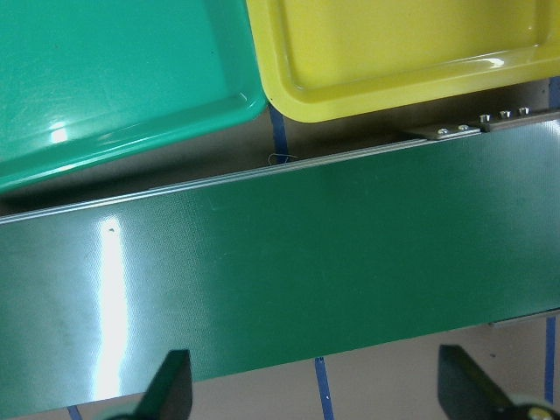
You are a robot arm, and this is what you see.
The range from the camera to the surface at [35, 262] is 276 mm.
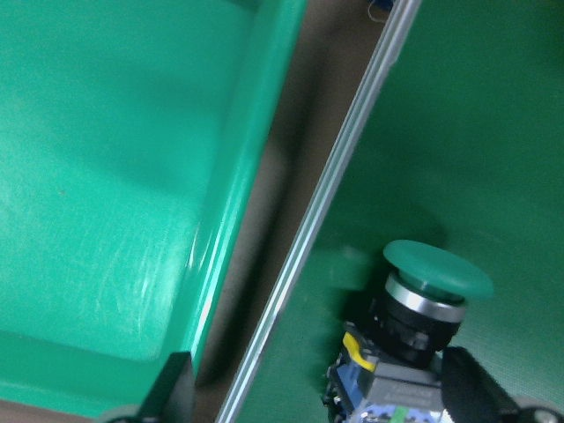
The range from the camera to the surface at [223, 307] is 229 mm.
